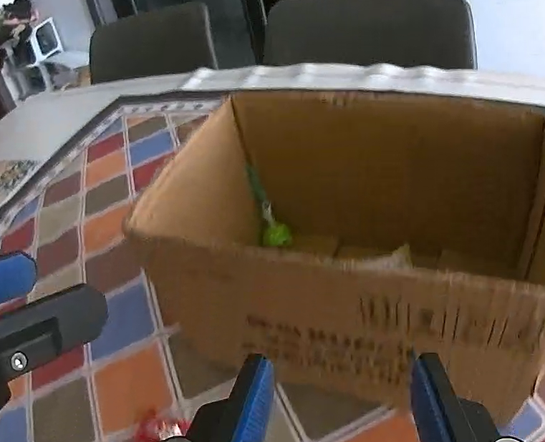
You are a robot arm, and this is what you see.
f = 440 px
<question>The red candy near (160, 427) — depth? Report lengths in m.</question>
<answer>0.286 m</answer>
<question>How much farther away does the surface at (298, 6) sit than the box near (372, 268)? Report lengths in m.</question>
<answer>0.553 m</answer>
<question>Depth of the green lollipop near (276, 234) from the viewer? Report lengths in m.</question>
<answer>0.379 m</answer>
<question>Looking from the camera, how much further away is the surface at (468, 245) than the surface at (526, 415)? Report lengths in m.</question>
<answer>0.089 m</answer>
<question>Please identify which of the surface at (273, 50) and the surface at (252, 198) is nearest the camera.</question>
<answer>The surface at (252, 198)</answer>
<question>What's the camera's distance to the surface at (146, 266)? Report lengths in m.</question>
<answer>0.250 m</answer>
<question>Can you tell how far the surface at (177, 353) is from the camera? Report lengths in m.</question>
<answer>0.350 m</answer>
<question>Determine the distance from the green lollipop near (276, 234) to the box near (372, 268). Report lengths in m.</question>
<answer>0.210 m</answer>
